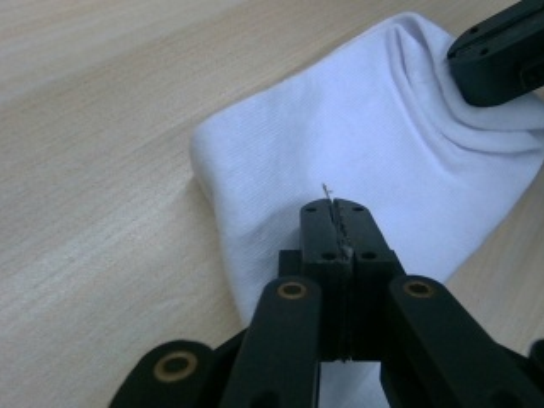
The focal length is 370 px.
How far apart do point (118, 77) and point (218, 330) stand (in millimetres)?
89

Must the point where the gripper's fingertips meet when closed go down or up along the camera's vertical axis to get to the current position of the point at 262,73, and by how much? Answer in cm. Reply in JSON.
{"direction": "up", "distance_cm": 4.6}

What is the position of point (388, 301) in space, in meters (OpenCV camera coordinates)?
(0.022, 0.018, 0.066)

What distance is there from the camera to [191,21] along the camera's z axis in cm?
14.3

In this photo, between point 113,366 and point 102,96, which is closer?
point 113,366

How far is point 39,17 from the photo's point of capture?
0.416 feet

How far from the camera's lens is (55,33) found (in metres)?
0.126

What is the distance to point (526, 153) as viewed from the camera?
0.153 metres

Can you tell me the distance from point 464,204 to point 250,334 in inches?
4.68

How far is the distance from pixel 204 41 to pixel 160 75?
0.077ft

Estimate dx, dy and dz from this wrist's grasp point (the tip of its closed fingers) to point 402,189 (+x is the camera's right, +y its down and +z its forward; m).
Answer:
(0.031, 0.000, 0.017)

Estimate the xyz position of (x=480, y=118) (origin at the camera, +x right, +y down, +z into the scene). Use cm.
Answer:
(8.6, -3.6, 14.6)

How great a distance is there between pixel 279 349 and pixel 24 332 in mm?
76

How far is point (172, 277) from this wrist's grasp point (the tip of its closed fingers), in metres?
0.050

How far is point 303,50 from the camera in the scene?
154mm

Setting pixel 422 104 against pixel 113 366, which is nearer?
pixel 113 366

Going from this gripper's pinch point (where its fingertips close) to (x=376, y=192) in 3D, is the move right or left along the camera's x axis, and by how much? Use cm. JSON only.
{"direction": "right", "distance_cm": 2.0}

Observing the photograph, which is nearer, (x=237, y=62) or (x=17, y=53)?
(x=17, y=53)

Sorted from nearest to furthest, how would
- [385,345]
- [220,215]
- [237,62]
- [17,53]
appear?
[385,345] → [220,215] → [17,53] → [237,62]

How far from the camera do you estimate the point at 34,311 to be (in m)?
0.098

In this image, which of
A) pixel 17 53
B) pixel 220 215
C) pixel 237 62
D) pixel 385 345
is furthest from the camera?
pixel 237 62

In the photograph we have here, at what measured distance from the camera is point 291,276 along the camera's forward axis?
0.239 ft

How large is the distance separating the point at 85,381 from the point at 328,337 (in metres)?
0.064

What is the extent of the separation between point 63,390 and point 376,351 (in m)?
0.077

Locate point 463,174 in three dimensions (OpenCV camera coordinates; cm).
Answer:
(7.9, -1.2, 14.6)

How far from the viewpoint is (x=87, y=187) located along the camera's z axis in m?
0.112

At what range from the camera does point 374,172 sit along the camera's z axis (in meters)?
0.120
